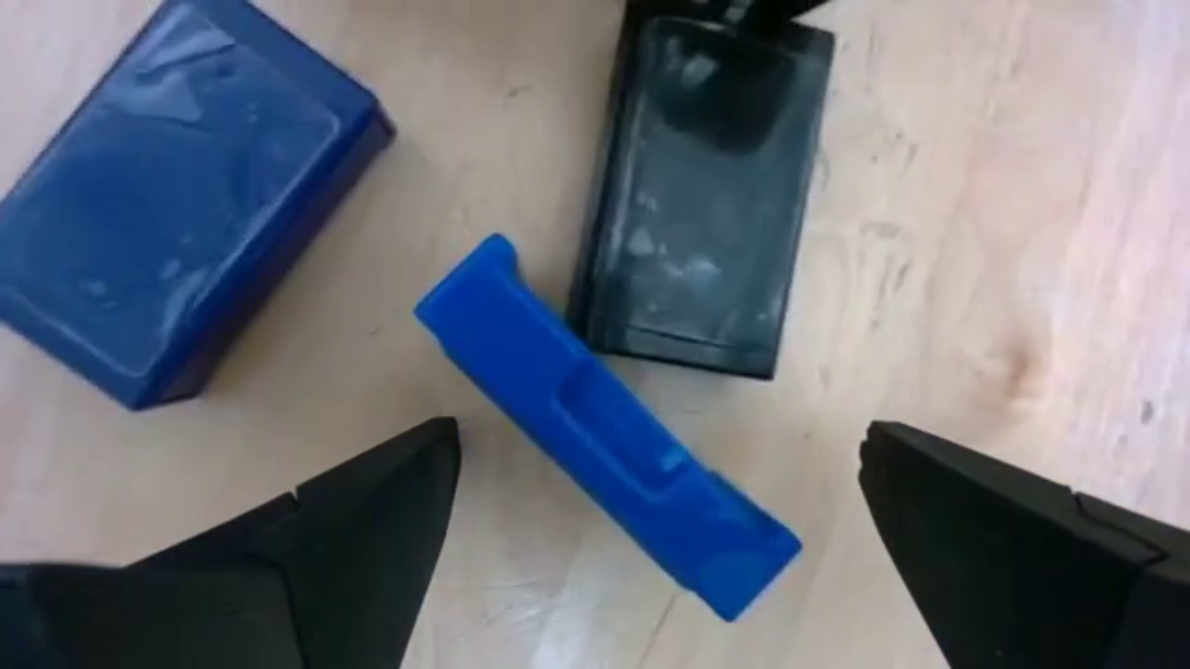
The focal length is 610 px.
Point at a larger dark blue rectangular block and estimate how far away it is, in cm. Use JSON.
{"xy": [188, 194], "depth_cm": 9.0}
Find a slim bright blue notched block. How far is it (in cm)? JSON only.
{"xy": [595, 446], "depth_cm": 8.4}
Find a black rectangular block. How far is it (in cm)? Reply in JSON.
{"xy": [707, 194], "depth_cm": 10.1}
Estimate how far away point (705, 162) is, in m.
0.10
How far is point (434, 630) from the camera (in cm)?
11.2
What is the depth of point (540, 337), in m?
0.08
